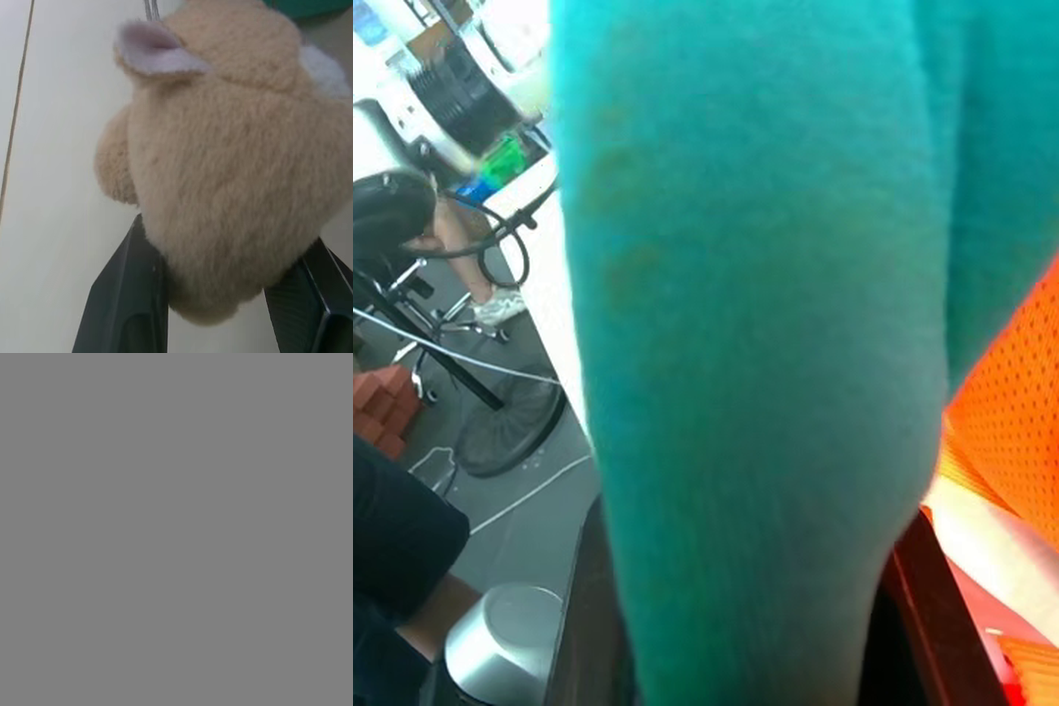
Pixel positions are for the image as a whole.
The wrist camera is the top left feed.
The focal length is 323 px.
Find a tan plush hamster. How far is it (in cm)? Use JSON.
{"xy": [241, 158], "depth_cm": 6.0}
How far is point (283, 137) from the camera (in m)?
0.061
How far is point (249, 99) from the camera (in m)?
0.063
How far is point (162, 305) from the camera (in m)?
0.064
